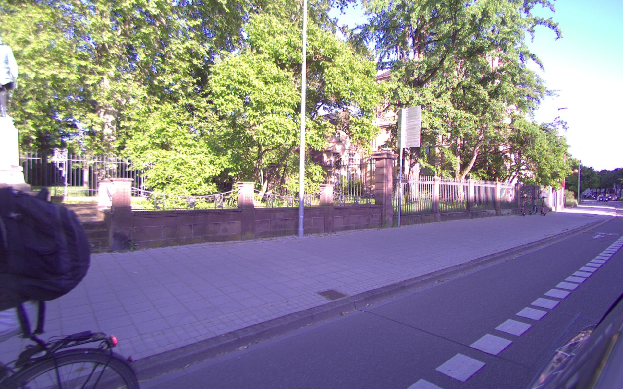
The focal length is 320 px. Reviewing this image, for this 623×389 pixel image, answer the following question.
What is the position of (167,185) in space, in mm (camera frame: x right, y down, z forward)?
(-4566, -159, 10527)

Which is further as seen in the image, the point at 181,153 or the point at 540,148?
the point at 540,148

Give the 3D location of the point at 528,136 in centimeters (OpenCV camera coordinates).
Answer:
(1596, -376, 2321)

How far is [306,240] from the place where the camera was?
868 cm

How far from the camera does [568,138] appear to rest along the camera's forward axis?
25.2 metres

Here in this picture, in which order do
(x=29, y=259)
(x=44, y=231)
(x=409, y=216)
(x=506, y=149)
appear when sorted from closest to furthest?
(x=29, y=259) → (x=44, y=231) → (x=409, y=216) → (x=506, y=149)

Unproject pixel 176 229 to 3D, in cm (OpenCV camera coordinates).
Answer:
(-304, 85, 747)

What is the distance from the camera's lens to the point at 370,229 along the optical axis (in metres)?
11.4

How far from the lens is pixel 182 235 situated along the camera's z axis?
7570mm

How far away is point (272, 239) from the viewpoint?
339 inches

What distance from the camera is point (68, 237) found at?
6766 millimetres

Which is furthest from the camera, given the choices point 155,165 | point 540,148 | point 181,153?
point 540,148

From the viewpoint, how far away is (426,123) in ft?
50.5

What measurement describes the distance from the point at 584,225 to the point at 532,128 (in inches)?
286

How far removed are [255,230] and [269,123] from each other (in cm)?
278

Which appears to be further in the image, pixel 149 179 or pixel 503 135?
pixel 503 135

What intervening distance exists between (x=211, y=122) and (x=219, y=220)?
56.5 feet

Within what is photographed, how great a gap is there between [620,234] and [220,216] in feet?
51.5

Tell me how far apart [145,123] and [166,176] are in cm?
178

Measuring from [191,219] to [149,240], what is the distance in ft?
3.30

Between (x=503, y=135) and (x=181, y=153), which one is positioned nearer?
(x=181, y=153)

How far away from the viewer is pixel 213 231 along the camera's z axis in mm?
8053

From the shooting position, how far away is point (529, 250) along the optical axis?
9193mm
